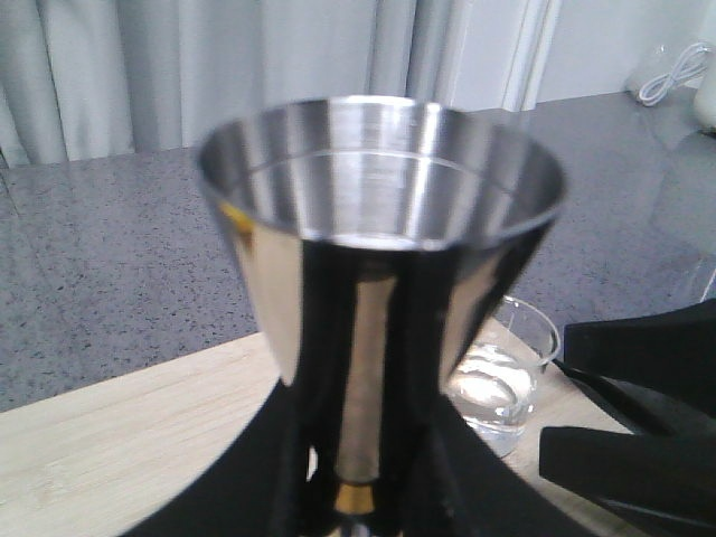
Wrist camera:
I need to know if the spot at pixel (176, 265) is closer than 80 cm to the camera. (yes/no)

yes

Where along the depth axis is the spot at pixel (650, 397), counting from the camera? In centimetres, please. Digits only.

31.1

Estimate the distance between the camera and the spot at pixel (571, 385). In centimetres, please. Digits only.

29.7

